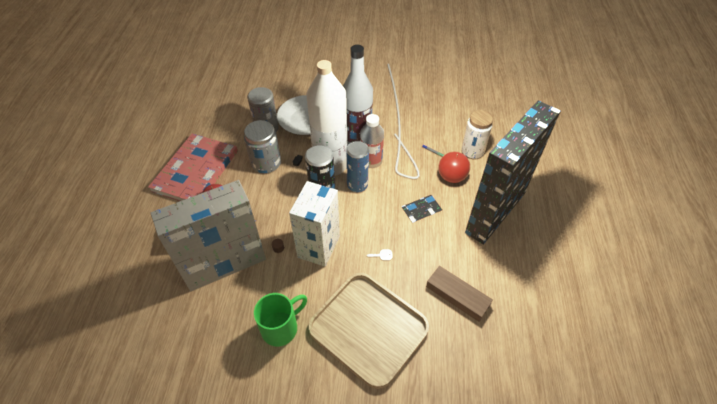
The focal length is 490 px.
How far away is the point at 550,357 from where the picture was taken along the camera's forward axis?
0.969 meters

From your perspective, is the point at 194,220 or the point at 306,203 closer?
the point at 194,220

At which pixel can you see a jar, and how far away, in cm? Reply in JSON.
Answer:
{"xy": [262, 147], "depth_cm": 117.7}

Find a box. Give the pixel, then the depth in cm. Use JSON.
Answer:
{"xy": [315, 223], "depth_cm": 96.4}

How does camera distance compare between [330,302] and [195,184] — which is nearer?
[330,302]

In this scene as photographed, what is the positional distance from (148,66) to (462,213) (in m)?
1.065

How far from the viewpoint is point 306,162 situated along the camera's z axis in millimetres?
1127

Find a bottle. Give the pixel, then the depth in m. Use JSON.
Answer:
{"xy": [357, 94], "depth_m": 1.145}

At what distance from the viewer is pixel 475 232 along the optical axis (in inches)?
43.93

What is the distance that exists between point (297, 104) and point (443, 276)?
2.184 ft

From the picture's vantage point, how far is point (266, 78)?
4.881 feet

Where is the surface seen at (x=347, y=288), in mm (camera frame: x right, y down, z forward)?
(-23, 186, 1057)

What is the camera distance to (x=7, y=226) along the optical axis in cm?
115.8

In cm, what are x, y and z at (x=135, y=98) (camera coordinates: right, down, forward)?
(-65.2, -30.1, 143.2)

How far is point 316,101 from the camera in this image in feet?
3.501

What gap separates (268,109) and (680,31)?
1402mm

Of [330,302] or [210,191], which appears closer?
[210,191]

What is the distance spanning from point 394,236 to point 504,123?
1.635 feet

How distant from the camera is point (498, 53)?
1566 millimetres

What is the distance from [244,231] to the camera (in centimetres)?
99.0
